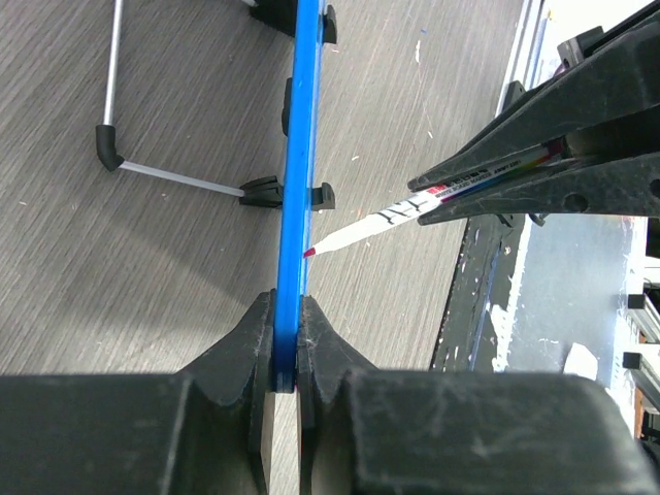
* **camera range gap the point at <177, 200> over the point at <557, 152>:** 7 cm
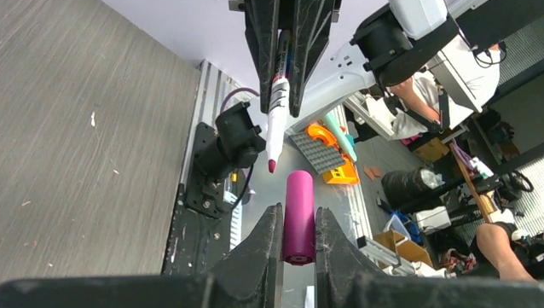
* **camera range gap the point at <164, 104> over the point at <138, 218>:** 17 cm
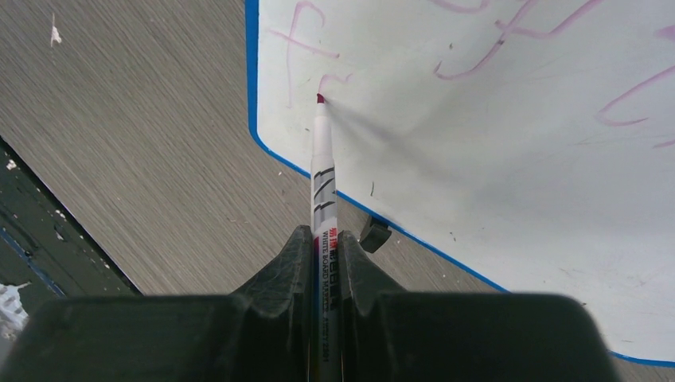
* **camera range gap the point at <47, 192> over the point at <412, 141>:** 14 cm
